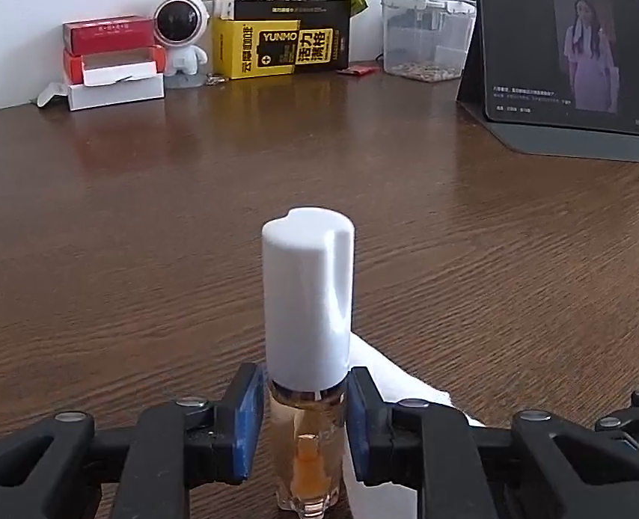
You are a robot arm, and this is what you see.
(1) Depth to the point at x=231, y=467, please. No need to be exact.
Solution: It's about 10 cm away.
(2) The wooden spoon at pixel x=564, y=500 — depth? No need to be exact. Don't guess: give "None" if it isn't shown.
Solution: None
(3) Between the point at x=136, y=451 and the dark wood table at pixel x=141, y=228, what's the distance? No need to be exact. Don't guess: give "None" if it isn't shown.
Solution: roughly 28 cm
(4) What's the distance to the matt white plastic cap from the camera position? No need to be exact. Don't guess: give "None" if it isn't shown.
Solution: About 11 cm.
